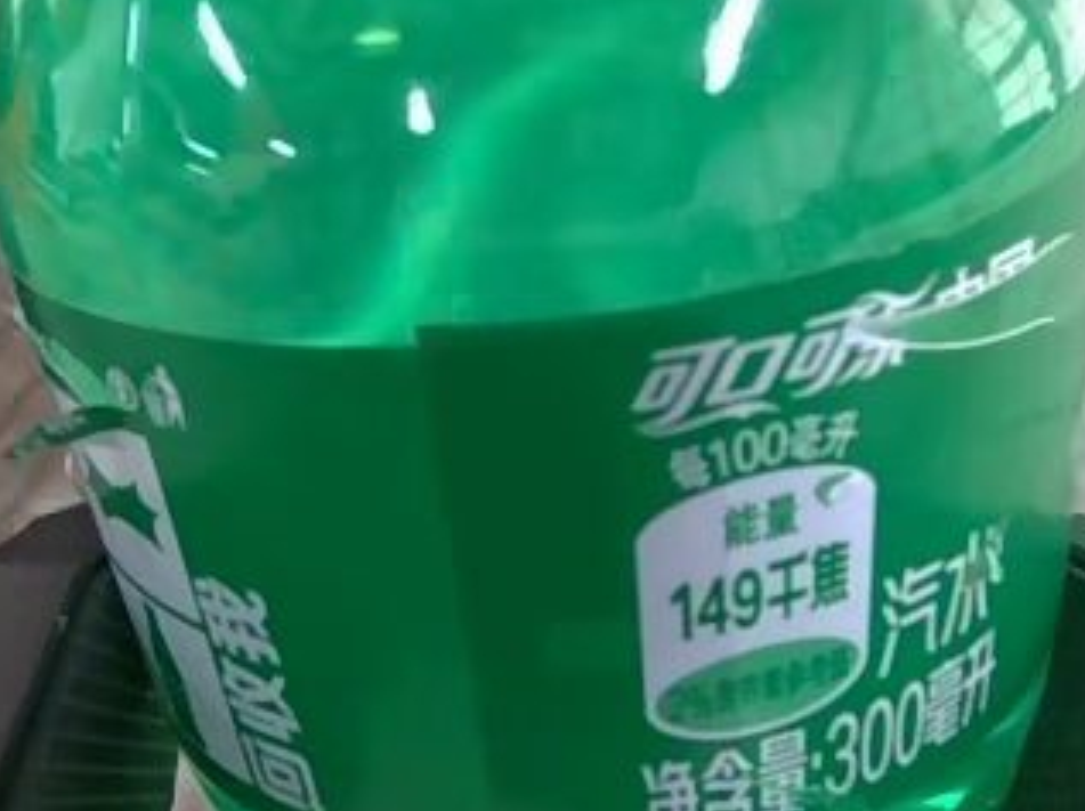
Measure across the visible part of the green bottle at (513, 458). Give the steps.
Actual span ~ 4.8 cm
Edges: (77, 458), (1069, 458)
Apparent span = 1069 - 77 = 992 px
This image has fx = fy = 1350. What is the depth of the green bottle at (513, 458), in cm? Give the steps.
Distance from the camera = focal length * actual span / apparent span = 1350 * 4.8 / 992 = 6.5 cm
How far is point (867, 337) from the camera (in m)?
0.056
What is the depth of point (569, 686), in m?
0.060
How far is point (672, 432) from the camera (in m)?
0.055
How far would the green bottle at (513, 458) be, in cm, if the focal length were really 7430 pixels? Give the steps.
Distance from the camera = focal length * actual span / apparent span = 7430 * 4.8 / 992 = 36.0 cm
